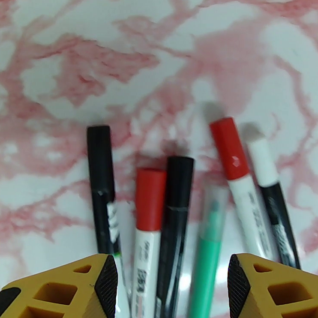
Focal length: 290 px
How far ahead of your fingertips is the white-capped black pen at column 273, row 199, counting only the way the gripper faces? Answer in a sentence.

The approach depth from the fingertips to the white-capped black pen at column 273, row 199 is about 7.2 centimetres.

What vertical jog, in the gripper's frame, puts the fingertips in line with the green plastic pen at column 206, row 263? Answer in a sentence.

In the end effector frame, the vertical misalignment between the approach axis and the green plastic pen at column 206, row 263 is 7.8 centimetres down.

what's the forward distance to the green plastic pen at column 206, row 263 from the fingertips along the tool axis
Answer in a sentence.

In the gripper's forward direction, the gap from the tips to the green plastic pen at column 206, row 263 measures 5.0 centimetres.

Is the gripper going to be short of the all-black pen at column 173, row 247 even after moving 9 centimetres in the direction it points?

No.

can u tell if the black-capped pen at column 106, row 212 is left or right of gripper
Answer in a sentence.

Aligning the TCP with the black-capped pen at column 106, row 212 requires a shift to the left.

Is the white-capped black pen at column 273, row 199 leftward or rightward of the gripper? Answer in a sentence.

With respect to the fingers, the white-capped black pen at column 273, row 199 is located on the right.

Do I correct left or right to get aligned with the green plastic pen at column 206, row 263? Answer in a sentence.

To bring the tool in line with the green plastic pen at column 206, row 263, nudge it right.

Relative to my fingertips, how far to the side is the all-black pen at column 173, row 247? Answer in a sentence.

The arm's lateral step to align the jaws with the all-black pen at column 173, row 247 is 0.9 centimetres to the right.

